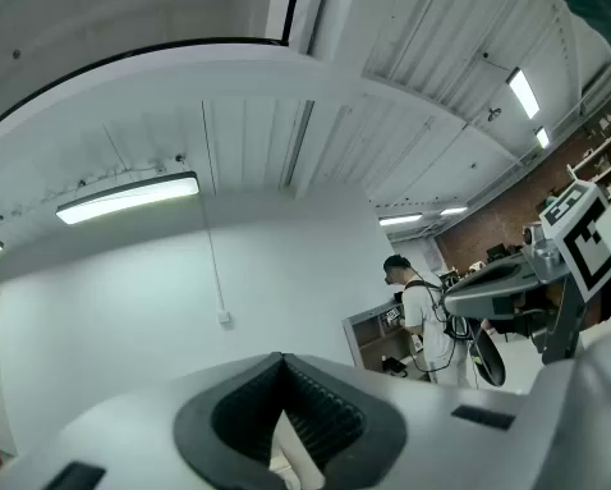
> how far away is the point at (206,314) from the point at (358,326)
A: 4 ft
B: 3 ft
A
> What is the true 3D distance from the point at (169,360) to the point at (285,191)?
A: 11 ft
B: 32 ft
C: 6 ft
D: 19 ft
C
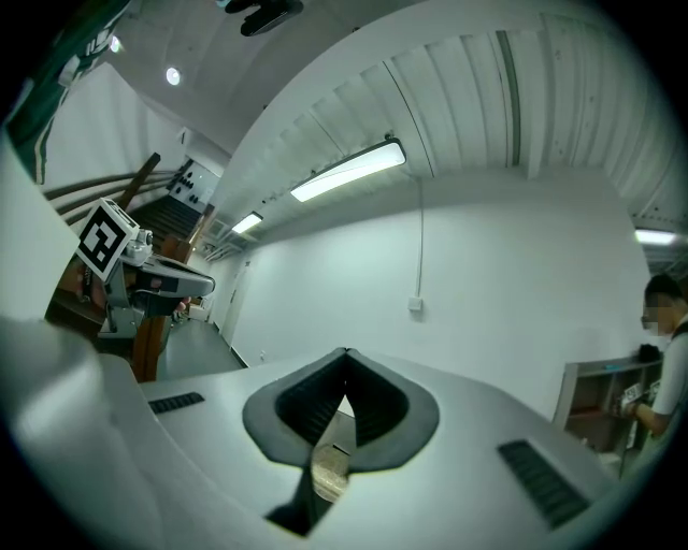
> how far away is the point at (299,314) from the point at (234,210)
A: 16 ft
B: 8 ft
B
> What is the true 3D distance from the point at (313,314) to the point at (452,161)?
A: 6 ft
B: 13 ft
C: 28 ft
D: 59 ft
A
